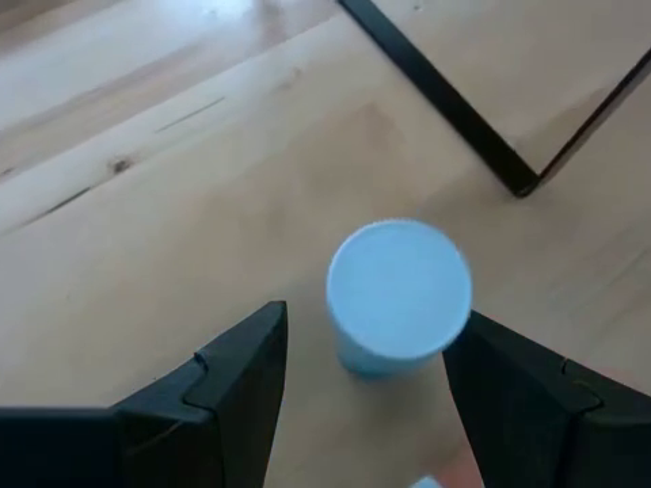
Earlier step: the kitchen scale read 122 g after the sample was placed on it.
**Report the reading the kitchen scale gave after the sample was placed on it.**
122 g

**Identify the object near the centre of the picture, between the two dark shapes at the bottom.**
It is a light blue, round object that looks like a bottle cap or a small lidded container.

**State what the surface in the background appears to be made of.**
It appears to be made of light-coloured wood, with visible grain and a knot.

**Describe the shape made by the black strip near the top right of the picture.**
It bends at a sharp corner, forming a V shape.

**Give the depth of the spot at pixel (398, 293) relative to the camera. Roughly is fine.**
3 inches

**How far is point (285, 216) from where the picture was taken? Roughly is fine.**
6 inches

